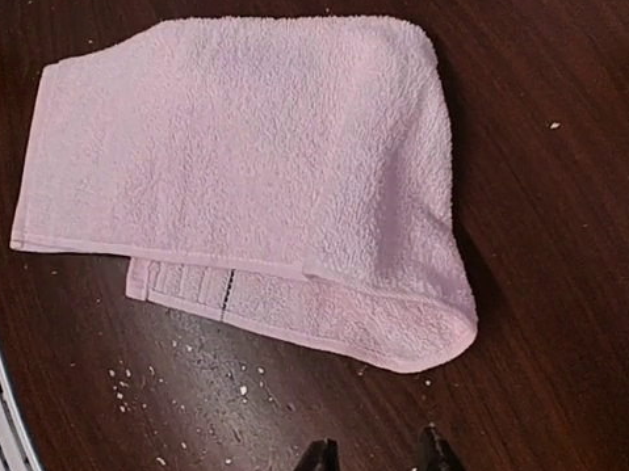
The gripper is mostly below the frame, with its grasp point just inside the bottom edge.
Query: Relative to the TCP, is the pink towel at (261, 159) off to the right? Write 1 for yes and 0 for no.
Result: 0
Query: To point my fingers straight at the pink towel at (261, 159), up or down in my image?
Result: up
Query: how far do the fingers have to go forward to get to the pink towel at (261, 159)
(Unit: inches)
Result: 6.7 inches
